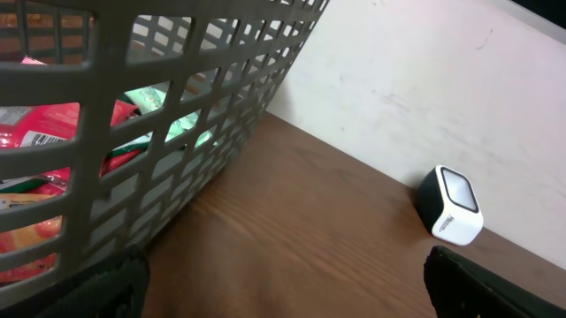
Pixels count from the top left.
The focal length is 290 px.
- Measure the gap from the fingertips to the red packet seen at (53, 124). Measure in cm.
= 23.9
- Project the fingertip-to-basket seen at (221, 53) vector onto the approach axis: how long is it in cm?
= 6.8
- Is it an upward or downward move in the gripper's image to point at the basket seen at (221, 53)?
= up
- Identify whether the basket seen at (221, 53) is left or right of the gripper in the image.
= left
